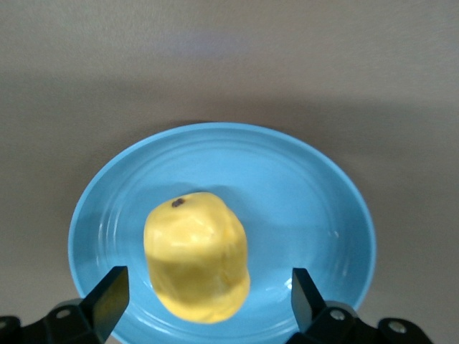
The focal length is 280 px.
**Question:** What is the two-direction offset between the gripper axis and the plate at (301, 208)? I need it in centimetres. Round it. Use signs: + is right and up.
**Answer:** (6, 3)

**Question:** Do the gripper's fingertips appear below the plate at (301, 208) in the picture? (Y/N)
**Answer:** Y

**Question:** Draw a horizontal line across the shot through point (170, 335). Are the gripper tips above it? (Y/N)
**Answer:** Y

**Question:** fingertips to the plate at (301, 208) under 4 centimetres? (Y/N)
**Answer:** N

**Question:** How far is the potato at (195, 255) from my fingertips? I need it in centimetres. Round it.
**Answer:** 2

